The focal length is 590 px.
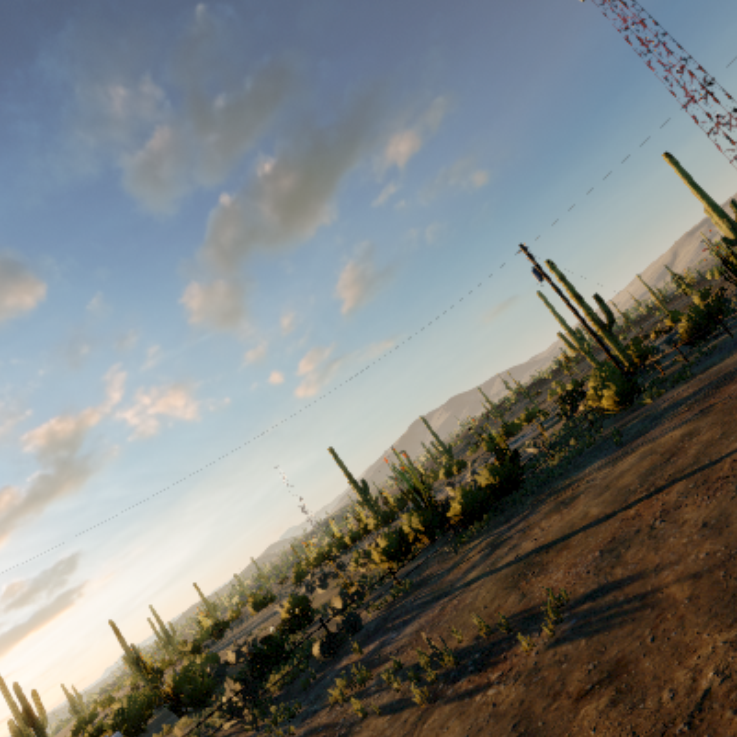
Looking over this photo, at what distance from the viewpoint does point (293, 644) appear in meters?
20.6

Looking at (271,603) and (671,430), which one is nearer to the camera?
(671,430)

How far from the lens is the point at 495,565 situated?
14.4m

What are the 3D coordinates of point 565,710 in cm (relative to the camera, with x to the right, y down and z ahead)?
(213, 364, 618)

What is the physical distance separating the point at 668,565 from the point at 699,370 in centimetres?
1603

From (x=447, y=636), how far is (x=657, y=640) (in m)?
6.20

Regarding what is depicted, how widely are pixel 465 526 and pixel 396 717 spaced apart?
1189 centimetres

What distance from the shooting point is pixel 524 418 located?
74091 mm

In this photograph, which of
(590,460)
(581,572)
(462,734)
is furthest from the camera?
(590,460)

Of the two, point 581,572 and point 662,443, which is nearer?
point 581,572

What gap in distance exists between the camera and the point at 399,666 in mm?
11694

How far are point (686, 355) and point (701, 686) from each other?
25350 millimetres

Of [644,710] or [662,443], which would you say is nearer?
[644,710]

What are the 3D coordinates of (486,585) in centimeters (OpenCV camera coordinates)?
(272, 488, 1316)

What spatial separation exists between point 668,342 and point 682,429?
25.1 meters

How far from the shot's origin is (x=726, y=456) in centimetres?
979

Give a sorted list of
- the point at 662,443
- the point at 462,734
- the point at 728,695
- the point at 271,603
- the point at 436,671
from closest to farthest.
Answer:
the point at 728,695 → the point at 462,734 → the point at 436,671 → the point at 662,443 → the point at 271,603

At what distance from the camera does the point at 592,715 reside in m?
5.72

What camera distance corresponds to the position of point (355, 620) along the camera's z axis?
1885 cm

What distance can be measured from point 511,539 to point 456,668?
6.62 m

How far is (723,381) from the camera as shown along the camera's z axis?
1619 centimetres

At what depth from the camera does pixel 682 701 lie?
4939mm

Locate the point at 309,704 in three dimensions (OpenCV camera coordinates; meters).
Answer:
(-1.29, 7.92, 14.21)
